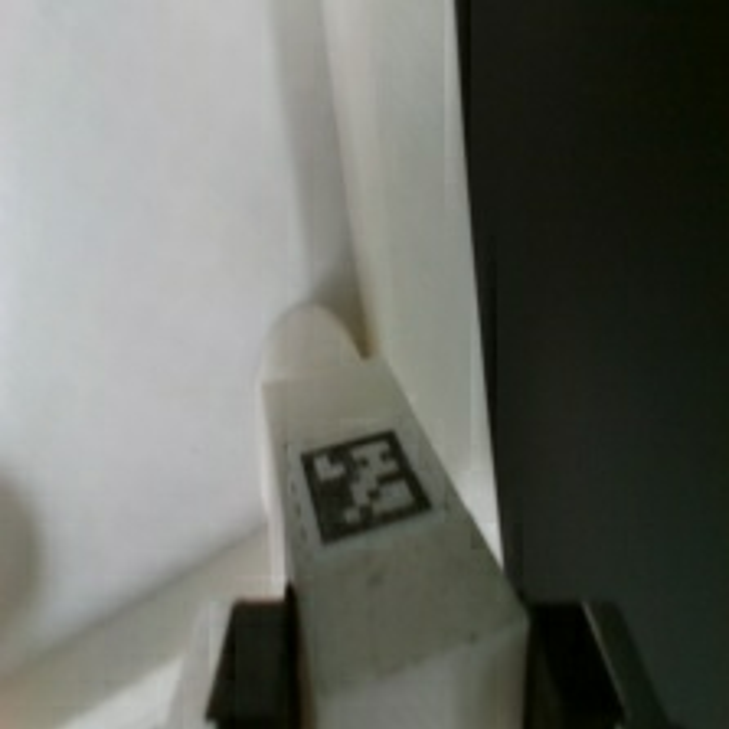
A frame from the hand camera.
Find the depth of point x=204, y=250. (in cm)

about 15.2 cm

What depth does the camera see point x=570, y=135 at in cm?

about 16.9 cm

What's the range from the camera to point x=367, y=53 in cm?

about 12.4 cm

Is point x=544, y=44 nearer to the point the photo was taken from than point x=661, y=308?

yes

Compute the depth difference, point x=678, y=576 minus point x=70, y=619. (in cm)

about 4.7 cm

need distance point x=678, y=576 to point x=661, y=308
(in cm)

about 6.7 cm

Straight-line distance, point x=367, y=53 to point x=570, y=135 in cm?

about 8.1 cm

